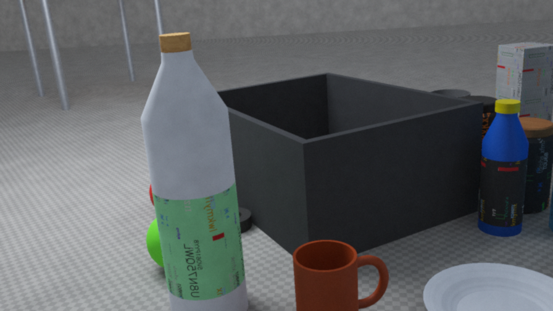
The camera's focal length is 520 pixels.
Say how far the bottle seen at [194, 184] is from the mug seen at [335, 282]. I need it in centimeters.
17 cm
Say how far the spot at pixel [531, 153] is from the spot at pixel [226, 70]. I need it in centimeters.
179 cm
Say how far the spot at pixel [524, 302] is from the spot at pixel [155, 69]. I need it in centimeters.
227 cm
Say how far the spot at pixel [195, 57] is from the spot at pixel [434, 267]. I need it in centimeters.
245 cm
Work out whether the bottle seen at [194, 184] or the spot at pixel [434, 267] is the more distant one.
the spot at pixel [434, 267]
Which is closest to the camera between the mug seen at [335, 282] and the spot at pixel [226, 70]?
the mug seen at [335, 282]
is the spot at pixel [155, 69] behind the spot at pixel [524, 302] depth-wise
yes
